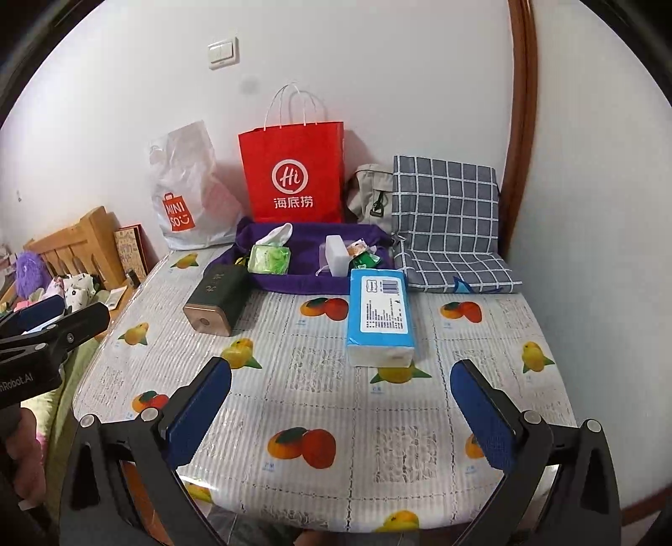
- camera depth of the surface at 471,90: 47.2 cm
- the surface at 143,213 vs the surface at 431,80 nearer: the surface at 431,80
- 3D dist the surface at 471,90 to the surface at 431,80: 11.2 cm
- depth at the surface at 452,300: 45.7 cm
